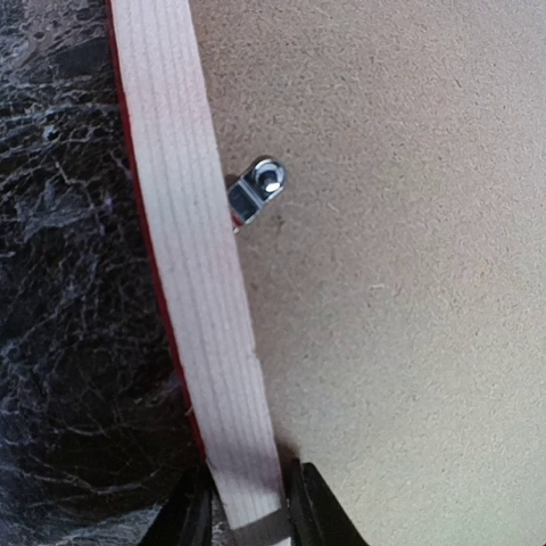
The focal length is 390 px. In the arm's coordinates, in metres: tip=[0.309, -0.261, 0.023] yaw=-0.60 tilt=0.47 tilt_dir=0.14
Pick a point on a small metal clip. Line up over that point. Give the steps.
Small metal clip: at (259, 184)
Where the gripper would land: (250, 481)
Error right in the picture ≈ 0.005 m
Error up in the picture ≈ 0.075 m
Picture right, in the arm's axes = (cos(yaw), sin(yaw)) = (cos(-0.60), sin(-0.60)) = (0.825, -0.565)
Picture up, in the arm's axes = (-sin(yaw), cos(yaw)) = (0.565, 0.825)
Move = error right × picture right + error up × picture up = 0.005 × (0.825, -0.565) + 0.075 × (0.565, 0.825) = (0.046, 0.059) m
Goal = tip + move = (0.309, -0.261) + (0.046, 0.059) = (0.355, -0.202) m
Length of the move = √(0.046² + 0.059²) = 0.075 m
Lined up already (within 0.02 m)? 0.075 ≥ 0.02, so no
